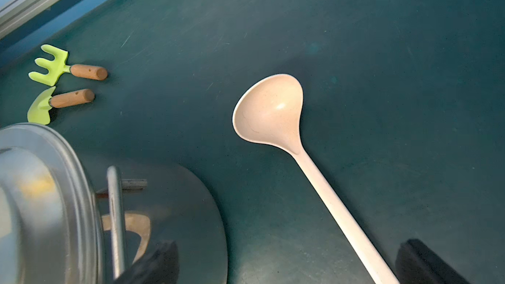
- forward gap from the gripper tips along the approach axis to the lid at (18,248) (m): 0.034
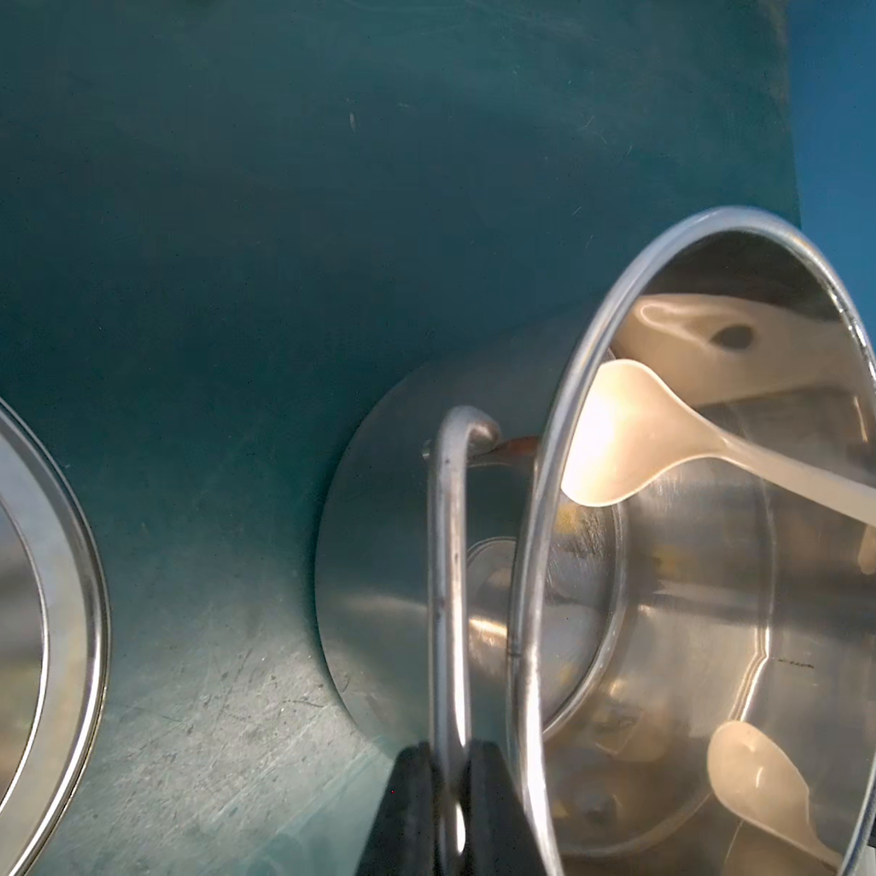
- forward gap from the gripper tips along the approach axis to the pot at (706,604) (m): 0.181
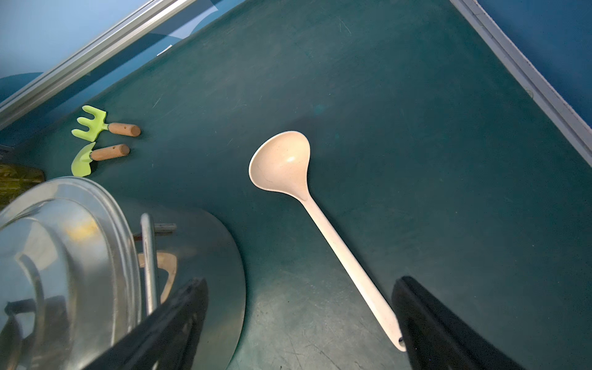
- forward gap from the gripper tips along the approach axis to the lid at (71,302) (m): 0.027
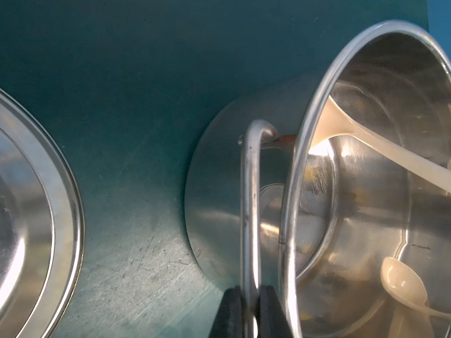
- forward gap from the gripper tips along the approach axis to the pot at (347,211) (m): 0.211
